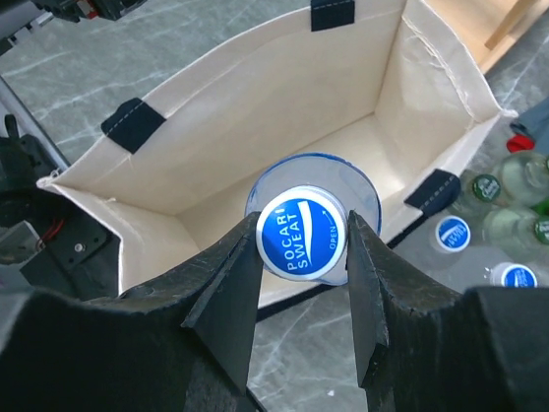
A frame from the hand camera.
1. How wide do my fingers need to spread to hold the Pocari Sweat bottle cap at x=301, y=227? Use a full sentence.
From the image, the width of the Pocari Sweat bottle cap at x=301, y=227 is estimated at 2.9 centimetres.
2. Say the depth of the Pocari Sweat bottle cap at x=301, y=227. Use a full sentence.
The camera sees the Pocari Sweat bottle cap at x=301, y=227 at a depth of 12.6 centimetres.
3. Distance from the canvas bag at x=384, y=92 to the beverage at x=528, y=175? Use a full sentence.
Between the beverage at x=528, y=175 and the canvas bag at x=384, y=92, the distance is 18.7 centimetres.
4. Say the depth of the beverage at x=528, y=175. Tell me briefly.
The beverage at x=528, y=175 is at a depth of 40.1 centimetres.
